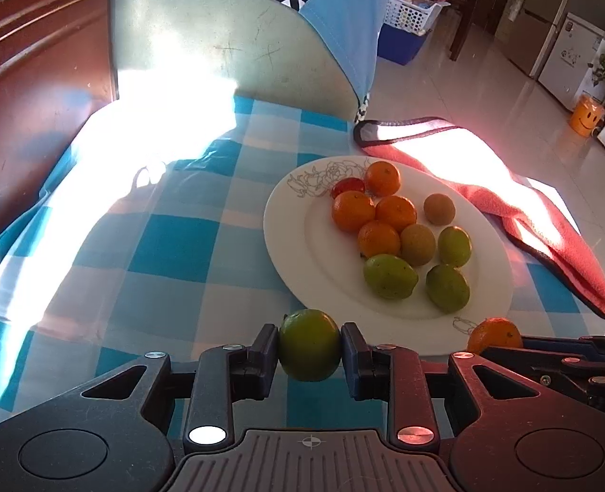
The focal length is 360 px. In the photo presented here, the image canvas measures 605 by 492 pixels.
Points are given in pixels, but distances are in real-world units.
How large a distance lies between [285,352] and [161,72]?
1.258ft

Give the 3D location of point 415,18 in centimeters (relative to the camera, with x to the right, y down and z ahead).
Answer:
(52.4, -106.9, 135.4)

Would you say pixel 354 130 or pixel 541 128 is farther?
pixel 541 128

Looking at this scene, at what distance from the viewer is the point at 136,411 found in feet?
0.213

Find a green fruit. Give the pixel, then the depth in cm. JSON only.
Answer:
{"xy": [310, 343], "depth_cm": 13.2}

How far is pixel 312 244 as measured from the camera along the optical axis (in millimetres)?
255

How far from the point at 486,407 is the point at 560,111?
109.01 inches

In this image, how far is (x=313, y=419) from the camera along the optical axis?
0.587ft

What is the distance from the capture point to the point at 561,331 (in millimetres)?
245

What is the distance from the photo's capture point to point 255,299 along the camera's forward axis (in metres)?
0.224

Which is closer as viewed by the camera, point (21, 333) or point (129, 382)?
point (129, 382)

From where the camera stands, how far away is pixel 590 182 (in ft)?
4.328

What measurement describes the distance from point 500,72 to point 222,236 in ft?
8.906

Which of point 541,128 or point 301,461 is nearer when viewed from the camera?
point 301,461

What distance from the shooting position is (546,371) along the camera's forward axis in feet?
0.363

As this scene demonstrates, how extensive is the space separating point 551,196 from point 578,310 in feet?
0.636

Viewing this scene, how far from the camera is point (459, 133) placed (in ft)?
1.199

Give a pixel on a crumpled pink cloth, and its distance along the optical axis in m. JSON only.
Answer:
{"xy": [526, 222], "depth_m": 0.300}

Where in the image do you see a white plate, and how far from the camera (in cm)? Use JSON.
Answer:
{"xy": [293, 241], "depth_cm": 24.8}

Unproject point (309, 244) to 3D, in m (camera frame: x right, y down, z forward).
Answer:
(0.005, -0.001, 0.254)
